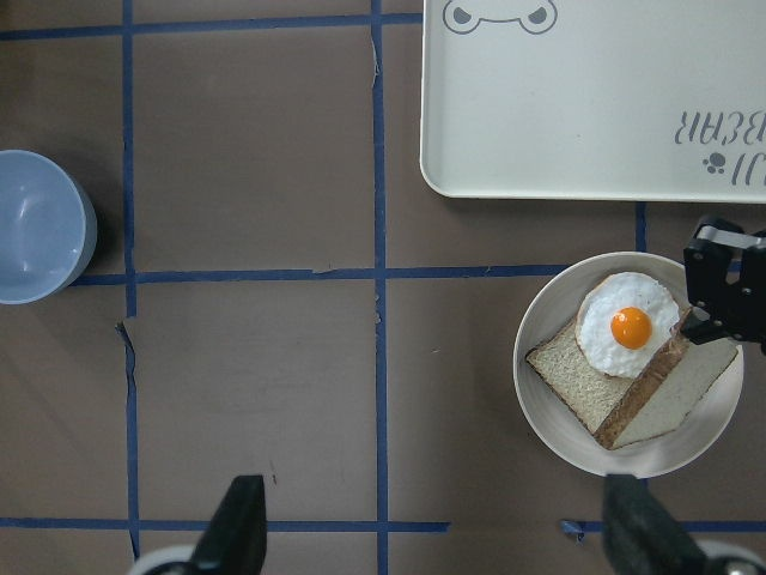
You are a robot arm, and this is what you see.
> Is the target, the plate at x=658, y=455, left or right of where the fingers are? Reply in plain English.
Easy: right.
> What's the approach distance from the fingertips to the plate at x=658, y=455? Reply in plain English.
It's 32 cm.
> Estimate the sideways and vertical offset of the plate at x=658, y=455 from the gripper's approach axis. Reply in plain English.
Move 23 cm to the right and 13 cm down.
